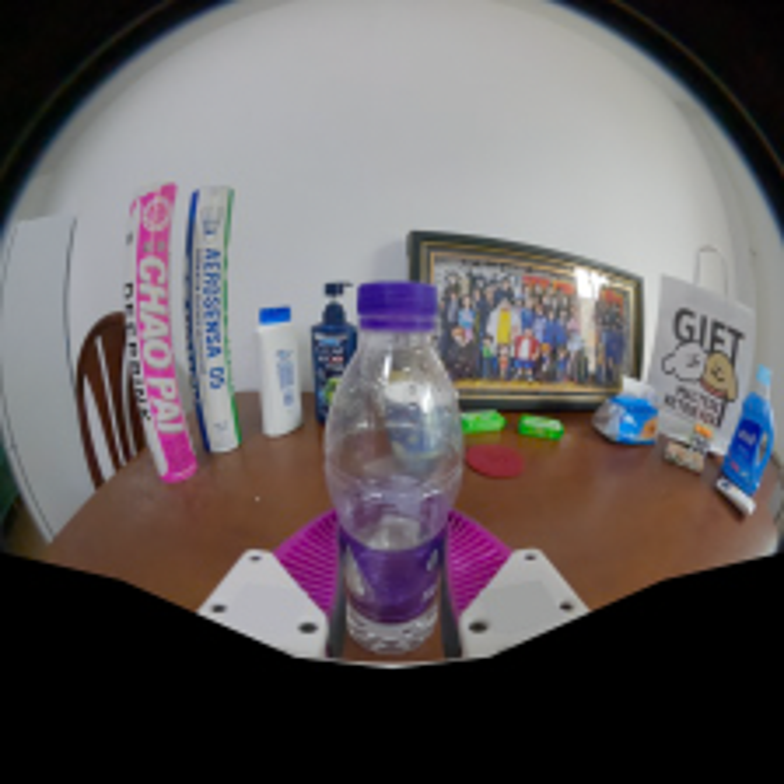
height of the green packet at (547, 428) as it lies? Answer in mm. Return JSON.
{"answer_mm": 25}

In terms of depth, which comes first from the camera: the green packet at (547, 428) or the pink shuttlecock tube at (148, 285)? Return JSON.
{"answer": "pink shuttlecock tube"}

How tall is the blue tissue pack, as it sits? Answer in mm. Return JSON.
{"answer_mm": 86}

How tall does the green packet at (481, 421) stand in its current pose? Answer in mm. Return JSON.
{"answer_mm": 24}

